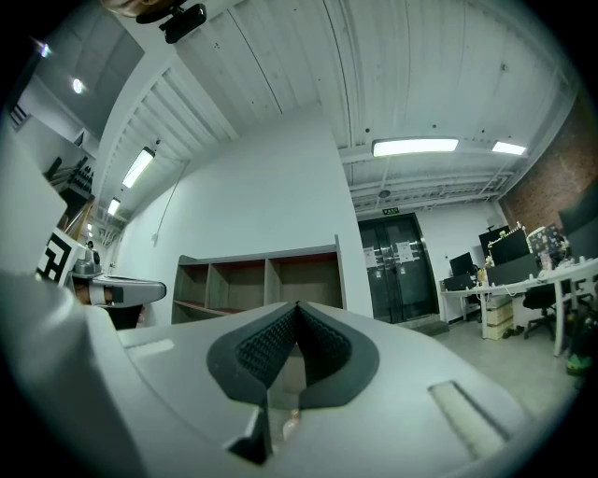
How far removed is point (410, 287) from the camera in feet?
7.916

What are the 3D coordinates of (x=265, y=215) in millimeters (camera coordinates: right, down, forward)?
(-177, -107, 737)

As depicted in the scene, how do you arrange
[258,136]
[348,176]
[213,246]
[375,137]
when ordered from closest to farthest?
[213,246] → [258,136] → [375,137] → [348,176]

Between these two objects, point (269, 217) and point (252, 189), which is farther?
point (252, 189)

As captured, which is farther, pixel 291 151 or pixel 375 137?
pixel 375 137

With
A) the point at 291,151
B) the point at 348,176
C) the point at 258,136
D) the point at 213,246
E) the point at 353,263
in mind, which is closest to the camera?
the point at 353,263

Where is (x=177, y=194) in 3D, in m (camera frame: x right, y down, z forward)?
(-1.396, -0.469, 1.302)

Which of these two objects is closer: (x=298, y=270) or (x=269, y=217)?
(x=298, y=270)

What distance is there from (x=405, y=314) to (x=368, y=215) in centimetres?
228.4

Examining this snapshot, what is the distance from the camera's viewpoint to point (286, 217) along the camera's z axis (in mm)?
691

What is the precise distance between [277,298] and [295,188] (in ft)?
1.819

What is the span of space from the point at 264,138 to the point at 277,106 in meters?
0.521

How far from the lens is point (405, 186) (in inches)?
81.10

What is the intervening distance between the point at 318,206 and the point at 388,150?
129.0 centimetres

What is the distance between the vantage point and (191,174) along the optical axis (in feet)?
4.538

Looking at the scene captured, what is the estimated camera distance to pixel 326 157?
0.773 metres

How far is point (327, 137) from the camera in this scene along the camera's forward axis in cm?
84.8

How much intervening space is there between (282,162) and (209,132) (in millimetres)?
1354

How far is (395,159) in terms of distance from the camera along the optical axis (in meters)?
1.735

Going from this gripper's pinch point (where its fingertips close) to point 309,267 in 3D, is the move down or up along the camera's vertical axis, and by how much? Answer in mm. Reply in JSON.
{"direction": "down", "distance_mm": 77}

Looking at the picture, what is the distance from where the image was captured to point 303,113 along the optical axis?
3.651 ft

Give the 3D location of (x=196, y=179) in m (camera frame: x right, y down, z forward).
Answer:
(-1.080, -0.587, 1.243)

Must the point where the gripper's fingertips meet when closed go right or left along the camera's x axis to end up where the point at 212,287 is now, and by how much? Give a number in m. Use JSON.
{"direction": "left", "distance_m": 0.380}

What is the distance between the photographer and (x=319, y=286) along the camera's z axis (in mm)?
521

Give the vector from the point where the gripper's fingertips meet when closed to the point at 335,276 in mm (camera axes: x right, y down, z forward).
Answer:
(146, 105, 407)

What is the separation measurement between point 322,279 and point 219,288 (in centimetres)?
47.8

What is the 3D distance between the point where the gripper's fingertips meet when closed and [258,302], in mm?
550
